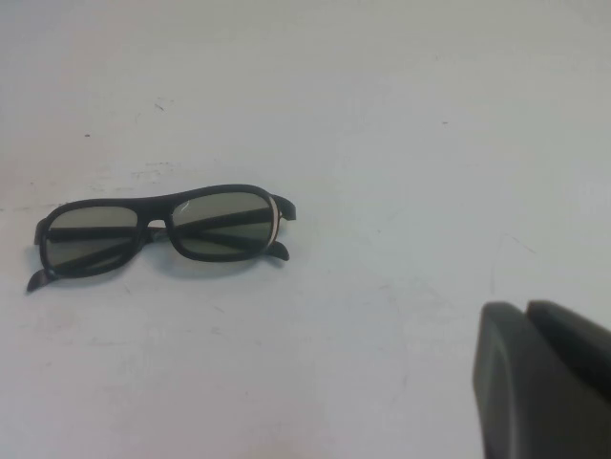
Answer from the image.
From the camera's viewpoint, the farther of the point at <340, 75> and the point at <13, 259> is the point at <340, 75>.
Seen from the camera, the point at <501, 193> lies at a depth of 351mm.
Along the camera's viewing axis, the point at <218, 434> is 250mm out.
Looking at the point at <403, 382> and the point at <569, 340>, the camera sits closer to the point at <569, 340>.
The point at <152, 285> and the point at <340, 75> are 252mm apart.
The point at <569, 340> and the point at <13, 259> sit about 337mm from each other.
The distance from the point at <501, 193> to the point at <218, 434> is 217mm.
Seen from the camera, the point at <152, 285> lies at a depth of 324mm.
